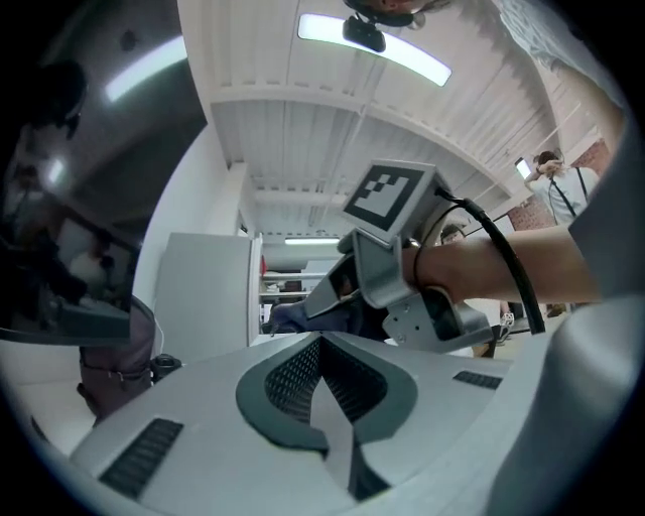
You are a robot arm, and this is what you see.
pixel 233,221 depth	1.42 metres.
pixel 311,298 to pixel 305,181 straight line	2.47 metres.
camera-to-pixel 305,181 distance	2.28 metres.
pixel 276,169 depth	1.98 metres.
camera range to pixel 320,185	2.40 metres.
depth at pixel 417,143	1.64 metres.
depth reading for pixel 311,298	0.16 metres.
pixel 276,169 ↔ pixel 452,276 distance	2.39 metres.
